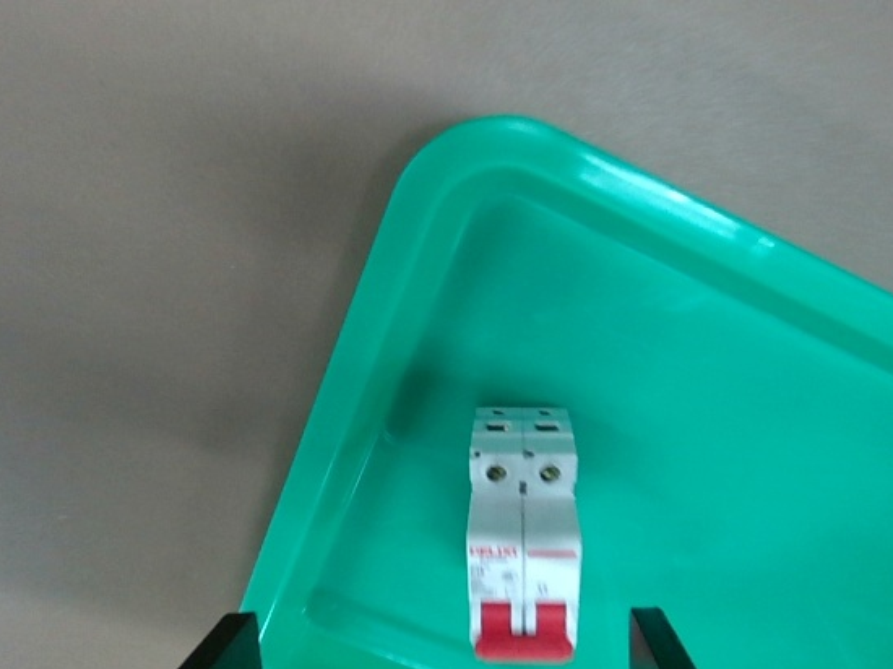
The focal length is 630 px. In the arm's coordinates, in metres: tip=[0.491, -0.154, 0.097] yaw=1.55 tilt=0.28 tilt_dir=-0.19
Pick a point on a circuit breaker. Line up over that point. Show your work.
Circuit breaker: pixel (523, 533)
Spot straight below the gripper: (467, 451)
Offset right in the image ~ 0.021 m
Offset up in the image ~ 0.004 m
Image right, in the arm's axes = (cos(yaw), sin(yaw)) = (cos(1.55), sin(1.55)) = (0.021, 1.000)
Image up, in the arm's axes = (-sin(yaw), cos(yaw)) = (-1.000, 0.021)
Move = offset right * image right + offset up * image up = 0.021 * (0.021, 1.000) + 0.004 * (-1.000, 0.021) = (-0.004, 0.021) m
Target = tip + move = (0.491, -0.154) + (-0.004, 0.021) = (0.487, -0.133) m
Distance to move = sqrt((-0.004)**2 + 0.021**2) = 0.021 m
Lined up before moving (within 0.02 m)? 0.021 >= 0.02, so no
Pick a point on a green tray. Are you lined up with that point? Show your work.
Green tray: pixel (775, 406)
Spot straight below the gripper: (467, 451)
Offset right in the image ~ 0.118 m
Offset up in the image ~ 0.020 m
Image right, in the arm's axes = (cos(yaw), sin(yaw)) = (cos(1.55), sin(1.55)) = (0.021, 1.000)
Image up, in the arm's axes = (-sin(yaw), cos(yaw)) = (-1.000, 0.021)
Move = offset right * image right + offset up * image up = 0.118 * (0.021, 1.000) + 0.020 * (-1.000, 0.021) = (-0.018, 0.118) m
Target = tip + move = (0.491, -0.154) + (-0.018, 0.118) = (0.473, -0.036) m
Distance to move = sqrt((-0.018)**2 + 0.118**2) = 0.119 m
Lined up (within 0.02 m)? 0.119 >= 0.02, so no
